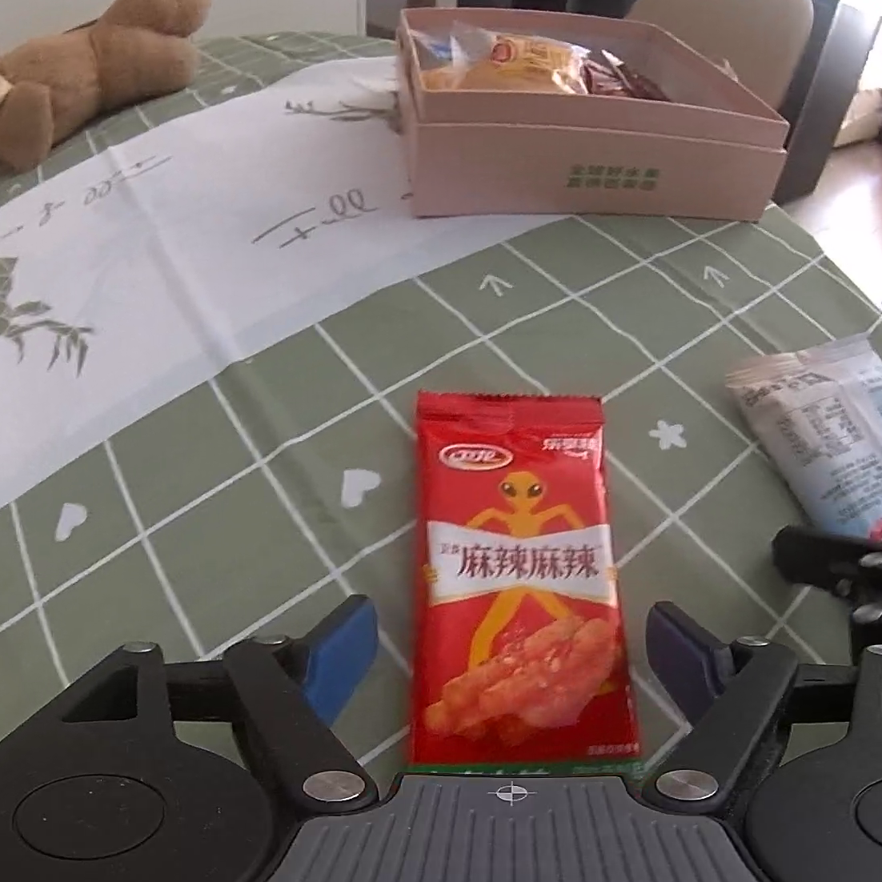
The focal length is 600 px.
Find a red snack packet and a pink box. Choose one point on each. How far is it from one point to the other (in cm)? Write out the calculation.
Red snack packet: pixel (523, 656), depth ≈ 14.7 cm
Pink box: pixel (700, 154), depth ≈ 25.9 cm
Offset in the image plane ≈ 22.5 cm
Depth offset = 25.9 − 14.7 = 11.2 cm
Total distance = √(offset in the image plane² + depth offset²) = √(22.5² + 11.2²) = 25.1 cm
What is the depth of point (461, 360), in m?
0.22
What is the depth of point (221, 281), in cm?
23.5
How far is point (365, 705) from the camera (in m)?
0.15
